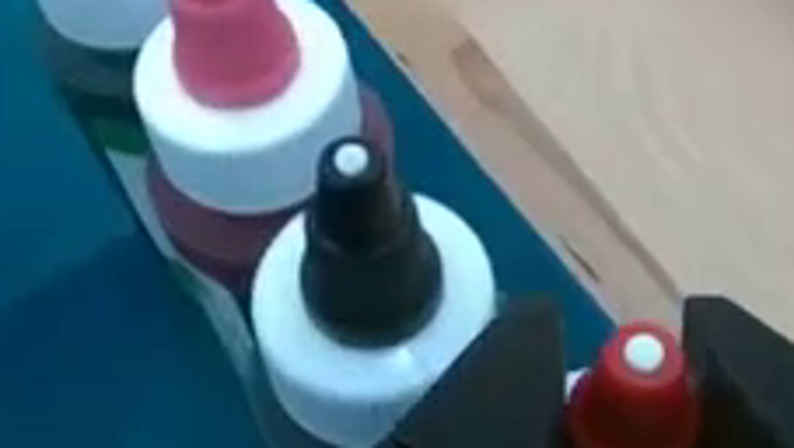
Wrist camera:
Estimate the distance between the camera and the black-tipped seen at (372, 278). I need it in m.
approximately 0.11 m
